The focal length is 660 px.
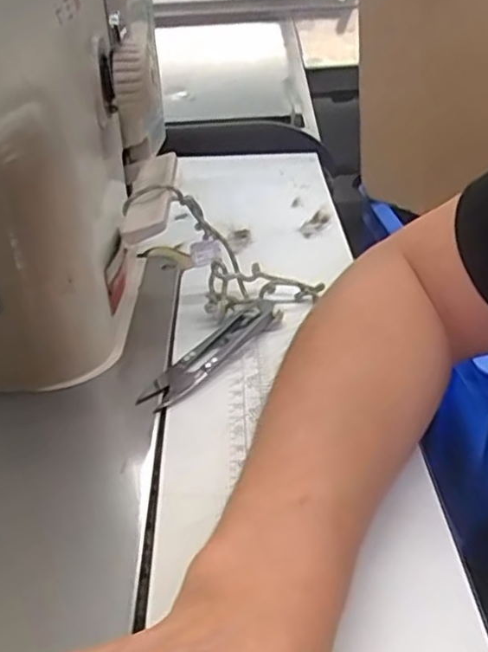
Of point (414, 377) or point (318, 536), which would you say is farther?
point (414, 377)

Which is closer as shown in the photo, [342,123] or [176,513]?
[176,513]

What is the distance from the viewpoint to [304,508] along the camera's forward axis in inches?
8.70

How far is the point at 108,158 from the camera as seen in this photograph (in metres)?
0.410

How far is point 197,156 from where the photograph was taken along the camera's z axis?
63.9 cm

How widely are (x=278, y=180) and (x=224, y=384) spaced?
29.0cm

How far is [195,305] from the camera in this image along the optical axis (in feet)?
1.357

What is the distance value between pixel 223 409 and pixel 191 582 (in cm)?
13.1

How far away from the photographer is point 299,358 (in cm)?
28.6

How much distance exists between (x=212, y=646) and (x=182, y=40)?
3.016 feet

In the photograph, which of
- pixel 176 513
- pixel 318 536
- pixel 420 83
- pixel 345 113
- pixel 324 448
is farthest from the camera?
pixel 345 113

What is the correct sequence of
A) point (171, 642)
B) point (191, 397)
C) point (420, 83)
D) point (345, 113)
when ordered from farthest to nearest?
point (345, 113) → point (420, 83) → point (191, 397) → point (171, 642)

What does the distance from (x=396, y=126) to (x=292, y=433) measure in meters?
0.555

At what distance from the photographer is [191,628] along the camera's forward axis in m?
0.188

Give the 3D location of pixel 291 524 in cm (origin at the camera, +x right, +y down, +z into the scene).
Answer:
(1.5, 6.4, 21.5)

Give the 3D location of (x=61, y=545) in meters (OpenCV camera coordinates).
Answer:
(-0.101, 0.121, 0.366)

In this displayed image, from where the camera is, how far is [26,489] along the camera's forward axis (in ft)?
1.163

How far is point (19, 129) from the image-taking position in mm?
258

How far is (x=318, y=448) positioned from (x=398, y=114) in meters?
0.563

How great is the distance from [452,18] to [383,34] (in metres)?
0.096

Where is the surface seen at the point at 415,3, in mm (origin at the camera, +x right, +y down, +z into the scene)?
(178, -334, 689)

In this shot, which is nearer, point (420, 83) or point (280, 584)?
point (280, 584)

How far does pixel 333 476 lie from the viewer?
232mm
